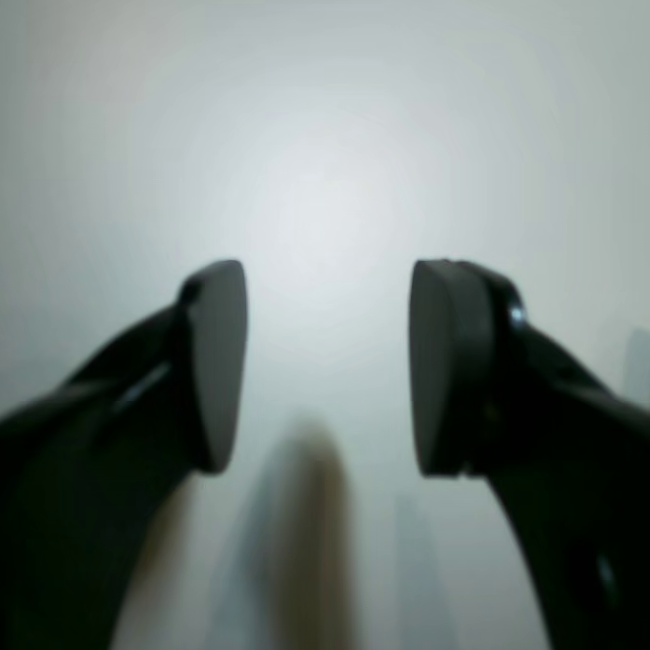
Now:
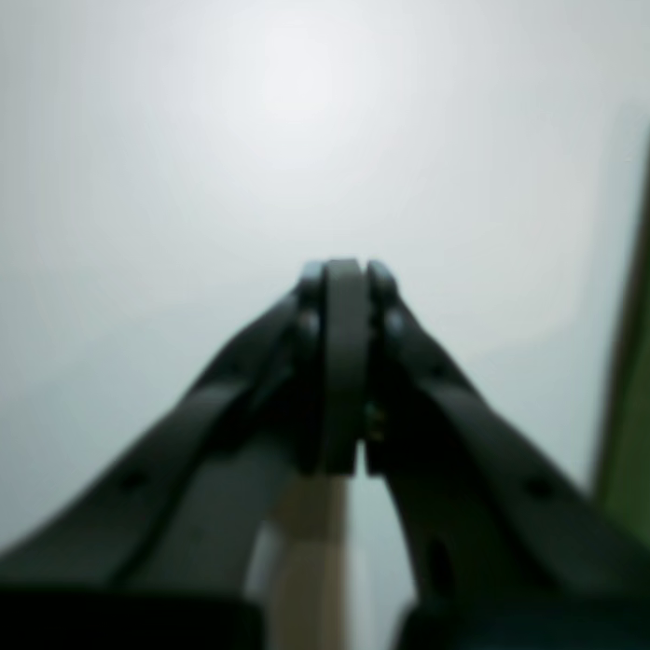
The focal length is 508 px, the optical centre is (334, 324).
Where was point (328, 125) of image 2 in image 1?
[384, 411]
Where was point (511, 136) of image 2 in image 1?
hidden
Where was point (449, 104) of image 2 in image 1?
hidden
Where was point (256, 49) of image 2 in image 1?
[328, 362]
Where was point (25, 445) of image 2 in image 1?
out of view
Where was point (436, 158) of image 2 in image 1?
hidden
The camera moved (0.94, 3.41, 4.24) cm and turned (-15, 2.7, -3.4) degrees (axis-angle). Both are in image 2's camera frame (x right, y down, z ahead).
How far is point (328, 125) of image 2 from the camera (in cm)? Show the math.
In image 1: (384, 411)
Lens distortion: small
Without the rotation = (384, 411) rotated by (15, -2.7, 3.4) degrees = (358, 279)
Shift in y = 279 - 125 = 154 px
Pixels from centre = 279 - 324 = -45 px
Depth = (focal length × move down - pixels from centre × move ahead) / shift = (508 × 3.41 - (-45) × 4.24) / 154 = (1732.28 - (-190.8)) / 154 = 1923.08 / 154 = 12.5 cm
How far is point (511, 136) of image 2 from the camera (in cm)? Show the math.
In image 1: hidden, so can't triangulate
Depth by eye ≈ 14.1 cm
